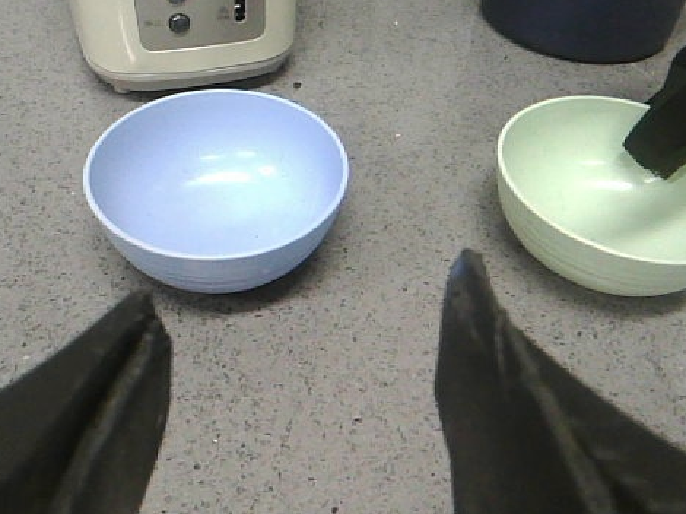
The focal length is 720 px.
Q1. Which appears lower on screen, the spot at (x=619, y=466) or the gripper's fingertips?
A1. the spot at (x=619, y=466)

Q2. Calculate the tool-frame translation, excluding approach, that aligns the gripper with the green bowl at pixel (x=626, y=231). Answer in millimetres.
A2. 183 mm to the right, 99 mm down

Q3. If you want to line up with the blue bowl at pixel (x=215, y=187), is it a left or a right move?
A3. left

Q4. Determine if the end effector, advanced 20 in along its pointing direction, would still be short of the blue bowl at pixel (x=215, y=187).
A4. no

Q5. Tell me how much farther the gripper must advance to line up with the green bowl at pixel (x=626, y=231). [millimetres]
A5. about 282 mm

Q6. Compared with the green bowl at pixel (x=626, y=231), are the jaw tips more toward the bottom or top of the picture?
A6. bottom

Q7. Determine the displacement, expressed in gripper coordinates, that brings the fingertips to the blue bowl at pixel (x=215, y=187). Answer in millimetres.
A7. 55 mm to the left, 75 mm down, 295 mm forward

